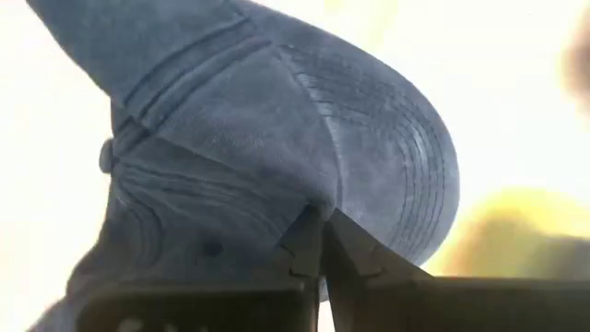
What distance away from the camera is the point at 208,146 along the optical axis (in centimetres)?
9.8

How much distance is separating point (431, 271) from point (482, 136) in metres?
0.136

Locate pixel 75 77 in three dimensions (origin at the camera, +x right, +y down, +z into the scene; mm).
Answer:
(-133, -54, 180)

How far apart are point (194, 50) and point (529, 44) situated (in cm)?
31.3

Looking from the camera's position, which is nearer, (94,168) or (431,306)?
(431,306)

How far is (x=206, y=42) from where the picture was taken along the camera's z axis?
10.1 cm

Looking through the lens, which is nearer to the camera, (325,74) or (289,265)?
(289,265)

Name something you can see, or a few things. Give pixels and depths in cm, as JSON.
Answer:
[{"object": "crown", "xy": [318, 198], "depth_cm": 10.4}]

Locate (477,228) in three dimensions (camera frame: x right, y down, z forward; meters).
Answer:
(0.180, 0.060, 0.292)

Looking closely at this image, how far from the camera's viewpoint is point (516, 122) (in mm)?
284

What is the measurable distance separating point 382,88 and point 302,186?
0.054 metres

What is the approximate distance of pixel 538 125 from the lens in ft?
0.961

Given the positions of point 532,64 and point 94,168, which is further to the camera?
point 532,64

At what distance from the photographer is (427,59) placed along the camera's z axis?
0.803 feet

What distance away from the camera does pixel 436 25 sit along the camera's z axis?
242 millimetres

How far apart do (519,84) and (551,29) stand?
59 mm

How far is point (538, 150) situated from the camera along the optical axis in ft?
0.980

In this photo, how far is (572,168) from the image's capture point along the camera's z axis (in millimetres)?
317
